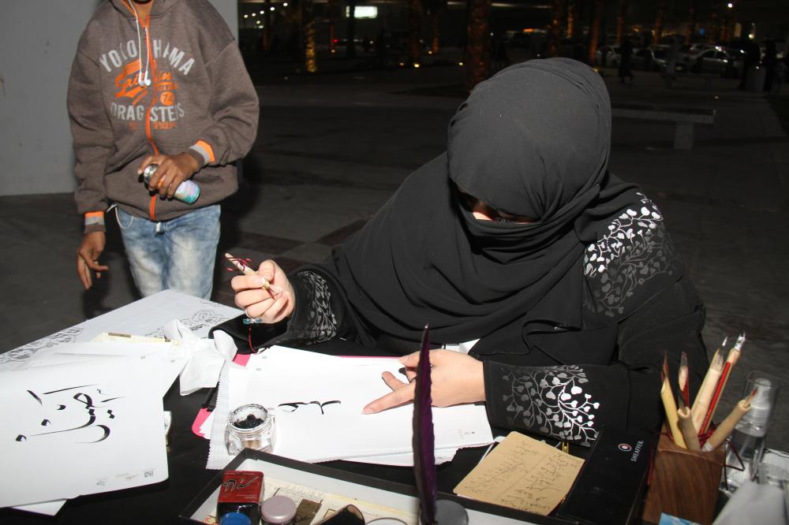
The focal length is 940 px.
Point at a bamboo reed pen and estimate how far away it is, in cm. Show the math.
Pixel: (671, 407)
Endpoints: (663, 356), (678, 445)
Apparent span = √((678 - 663)² + (445 - 356)²) = 90 px
Physical span ≈ 10.2 cm
Depth = focal length · physical span / apparent span = 940 · 10.2 / 90 = 106.5 cm
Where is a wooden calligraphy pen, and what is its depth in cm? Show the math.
Pixel: (729, 422)
Endpoints: (705, 451), (757, 388)
Apparent span = √((757 - 705)² + (451 - 388)²) = 82 px
Physical span ≈ 9.1 cm
Depth = focal length · physical span / apparent span = 940 · 9.1 / 82 = 104.3 cm
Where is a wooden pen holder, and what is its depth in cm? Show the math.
Pixel: (683, 483)
Endpoints: (656, 523), (700, 452)
Apparent span = √((700 - 656)² + (523 - 452)²) = 84 px
Physical span ≈ 9.4 cm
Depth = focal length · physical span / apparent span = 940 · 9.4 / 84 = 105.2 cm
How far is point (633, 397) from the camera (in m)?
1.25
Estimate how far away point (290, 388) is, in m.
1.33
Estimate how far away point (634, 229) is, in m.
1.34
